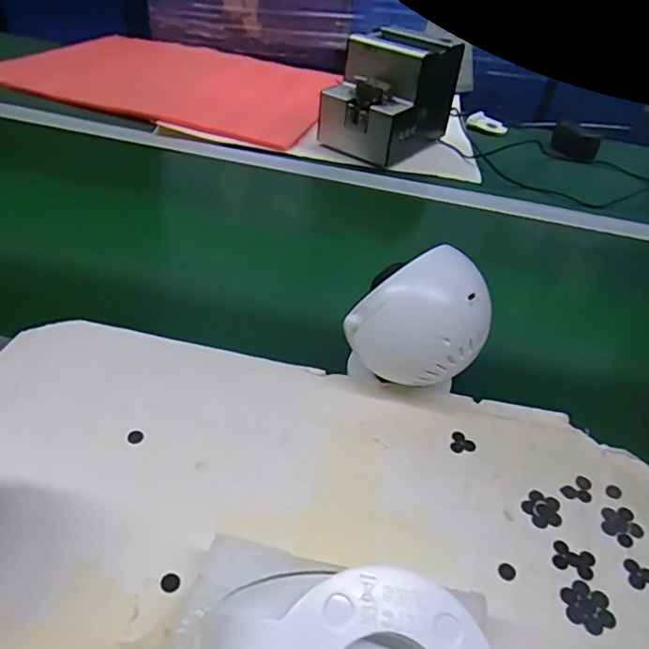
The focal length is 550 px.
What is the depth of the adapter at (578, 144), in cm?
91.0
